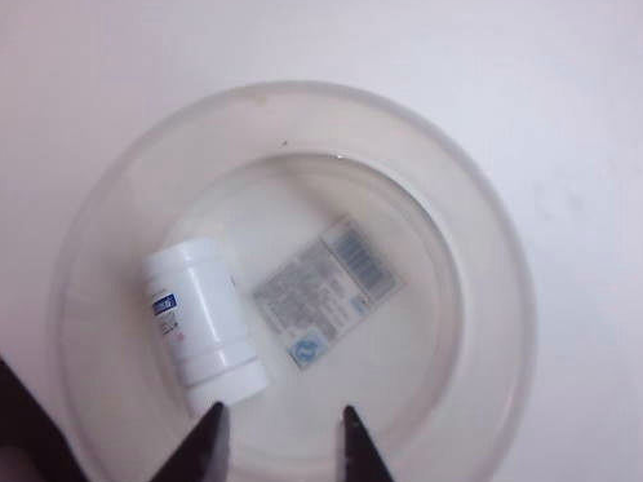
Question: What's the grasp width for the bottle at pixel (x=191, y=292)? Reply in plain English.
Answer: 3.1 centimetres or so.

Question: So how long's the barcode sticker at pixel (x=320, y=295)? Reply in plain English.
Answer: I'd guess 5.6 centimetres.

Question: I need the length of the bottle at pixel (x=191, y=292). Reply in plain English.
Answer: I'd put the bottle at pixel (x=191, y=292) at 6.4 centimetres.

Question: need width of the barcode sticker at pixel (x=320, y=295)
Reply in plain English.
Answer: Best guess: 4.0 centimetres.

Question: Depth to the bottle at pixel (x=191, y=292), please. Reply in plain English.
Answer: Somewhere near 22.8 centimetres.

